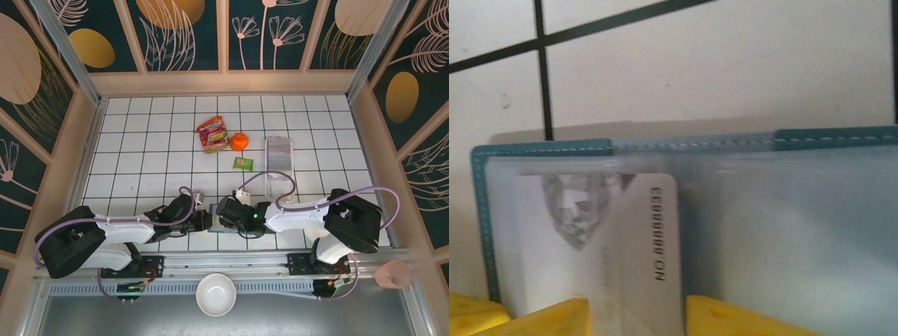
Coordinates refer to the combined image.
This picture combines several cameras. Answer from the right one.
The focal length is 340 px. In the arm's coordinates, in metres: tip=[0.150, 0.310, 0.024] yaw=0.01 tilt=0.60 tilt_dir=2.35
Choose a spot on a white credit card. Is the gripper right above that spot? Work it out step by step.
White credit card: at (629, 240)
Spot straight below the gripper: (640, 311)
Offset right in the image ~ -0.003 m
Offset up in the image ~ 0.021 m
Image right, in the arm's axes = (cos(yaw), sin(yaw)) = (cos(0.01), sin(0.01)) = (1.000, 0.010)
Image up, in the arm's axes = (-sin(yaw), cos(yaw)) = (-0.010, 1.000)
Move = offset right * image right + offset up * image up = -0.003 * (1.000, 0.010) + 0.021 * (-0.010, 1.000) = (-0.003, 0.021) m
Goal = tip + move = (0.150, 0.310) + (-0.003, 0.021) = (0.147, 0.331) m
Length of the move = sqrt((-0.003)**2 + 0.021**2) = 0.021 m
Lined up (within 0.02 m)? 0.021 >= 0.02, so no
